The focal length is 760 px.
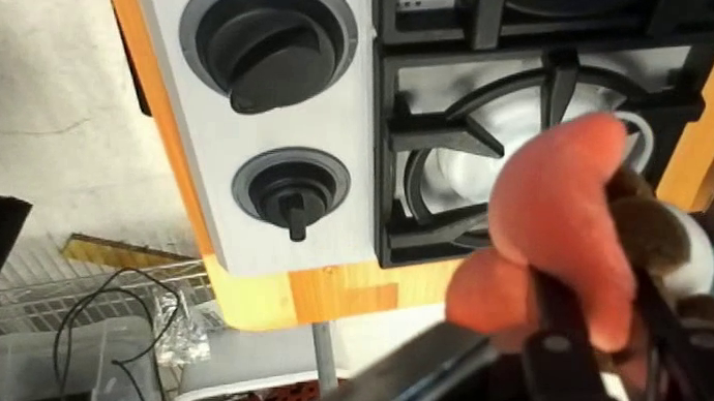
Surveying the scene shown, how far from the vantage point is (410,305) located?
423 millimetres

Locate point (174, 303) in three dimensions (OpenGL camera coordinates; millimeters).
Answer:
(-268, -155, -1183)

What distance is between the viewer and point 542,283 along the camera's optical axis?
0.480 ft

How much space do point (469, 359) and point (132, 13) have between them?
0.189 metres

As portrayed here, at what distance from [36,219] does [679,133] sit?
3.642 feet

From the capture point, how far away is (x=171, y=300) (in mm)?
1190

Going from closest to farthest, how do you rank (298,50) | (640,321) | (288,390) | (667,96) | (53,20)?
1. (640,321)
2. (298,50)
3. (667,96)
4. (53,20)
5. (288,390)

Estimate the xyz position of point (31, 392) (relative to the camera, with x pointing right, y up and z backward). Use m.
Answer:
(-0.437, -0.263, -1.101)

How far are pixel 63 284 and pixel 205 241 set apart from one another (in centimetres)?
101.5

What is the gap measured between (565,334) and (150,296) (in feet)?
3.746

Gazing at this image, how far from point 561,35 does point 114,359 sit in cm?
98.3

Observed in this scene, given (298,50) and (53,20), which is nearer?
(298,50)

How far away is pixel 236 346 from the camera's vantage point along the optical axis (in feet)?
3.928

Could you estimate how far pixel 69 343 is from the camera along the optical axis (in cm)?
113.8

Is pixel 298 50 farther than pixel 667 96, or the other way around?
pixel 667 96

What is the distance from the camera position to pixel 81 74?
1028 millimetres

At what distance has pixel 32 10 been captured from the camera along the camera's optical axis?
95.1cm

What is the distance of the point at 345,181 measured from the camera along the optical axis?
1.066 feet

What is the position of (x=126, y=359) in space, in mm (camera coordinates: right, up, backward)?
(-321, -226, -1126)

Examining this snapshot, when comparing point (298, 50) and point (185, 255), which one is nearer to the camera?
point (298, 50)

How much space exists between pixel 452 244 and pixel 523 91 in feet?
0.310

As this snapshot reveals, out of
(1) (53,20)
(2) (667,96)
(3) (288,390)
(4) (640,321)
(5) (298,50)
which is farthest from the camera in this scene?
(3) (288,390)

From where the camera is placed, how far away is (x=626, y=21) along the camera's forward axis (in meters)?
0.274
